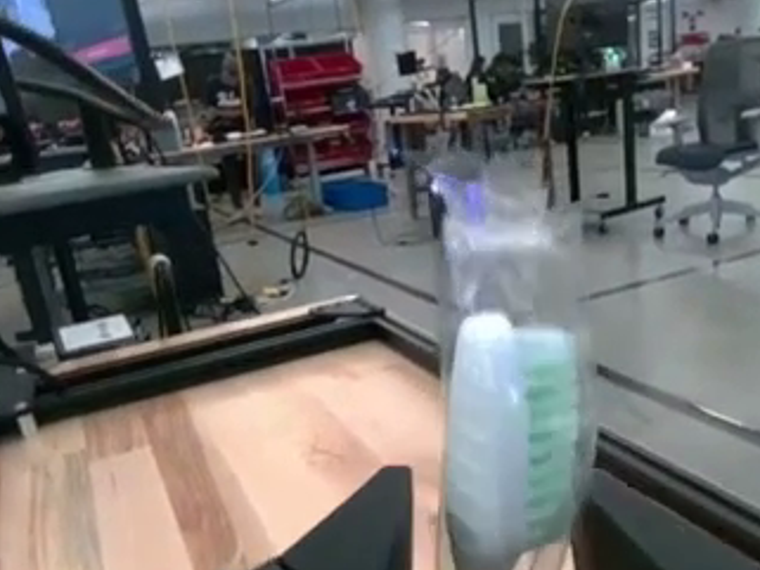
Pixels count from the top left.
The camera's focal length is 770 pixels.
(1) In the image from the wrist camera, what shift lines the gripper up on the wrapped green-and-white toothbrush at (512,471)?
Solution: Right 0.1 cm / up 1.1 cm
